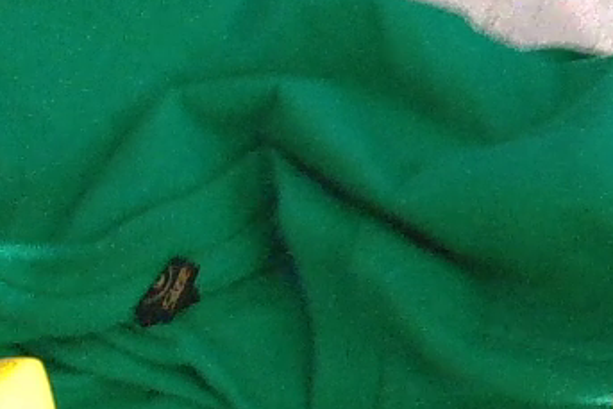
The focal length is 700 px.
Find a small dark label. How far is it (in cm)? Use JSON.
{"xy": [172, 292], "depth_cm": 17.2}
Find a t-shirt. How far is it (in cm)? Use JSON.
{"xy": [335, 256], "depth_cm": 17.7}
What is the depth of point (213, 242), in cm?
18.0
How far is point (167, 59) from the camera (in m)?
0.199
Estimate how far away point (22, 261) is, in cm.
14.5
